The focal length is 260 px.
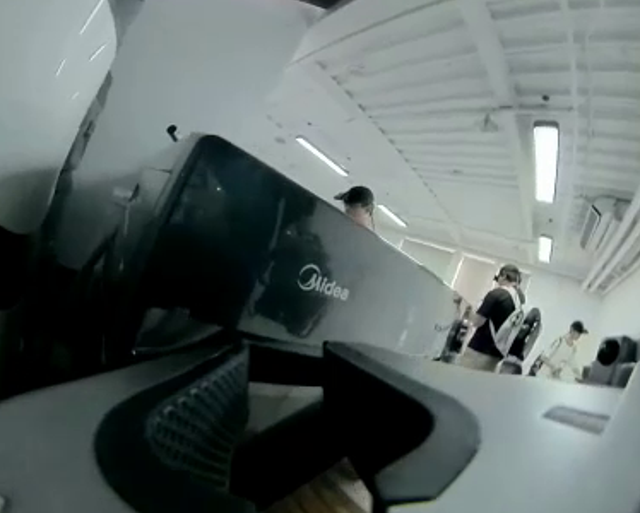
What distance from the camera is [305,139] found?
3.946 meters

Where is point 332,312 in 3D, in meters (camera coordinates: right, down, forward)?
(0.009, 0.038, 0.178)

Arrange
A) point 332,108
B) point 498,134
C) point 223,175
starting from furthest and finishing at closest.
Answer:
point 332,108, point 498,134, point 223,175

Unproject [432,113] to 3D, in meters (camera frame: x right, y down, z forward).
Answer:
(1.243, -1.496, 2.425)

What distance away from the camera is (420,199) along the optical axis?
472.8cm

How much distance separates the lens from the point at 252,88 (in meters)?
1.439

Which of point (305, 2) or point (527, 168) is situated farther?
point (527, 168)

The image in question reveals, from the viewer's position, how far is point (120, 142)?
1.053m

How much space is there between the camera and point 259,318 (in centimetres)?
14.3

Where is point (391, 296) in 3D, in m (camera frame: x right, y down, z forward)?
(0.062, 0.036, 0.225)

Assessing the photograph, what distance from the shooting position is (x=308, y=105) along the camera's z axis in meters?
3.100

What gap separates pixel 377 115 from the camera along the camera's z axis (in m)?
2.885

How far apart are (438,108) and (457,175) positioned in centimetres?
140.4

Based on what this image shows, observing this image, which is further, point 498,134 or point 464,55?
point 498,134

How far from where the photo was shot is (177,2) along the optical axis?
887mm

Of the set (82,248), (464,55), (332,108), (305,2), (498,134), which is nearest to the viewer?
(82,248)

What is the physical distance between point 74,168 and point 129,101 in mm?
513

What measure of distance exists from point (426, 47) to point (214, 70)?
5.452ft

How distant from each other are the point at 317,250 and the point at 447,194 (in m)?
4.650

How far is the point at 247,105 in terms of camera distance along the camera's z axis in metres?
1.469

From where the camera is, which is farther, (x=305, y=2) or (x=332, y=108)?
(x=332, y=108)

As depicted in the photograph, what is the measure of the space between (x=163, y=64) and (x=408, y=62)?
198.1cm

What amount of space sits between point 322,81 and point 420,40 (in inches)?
46.28
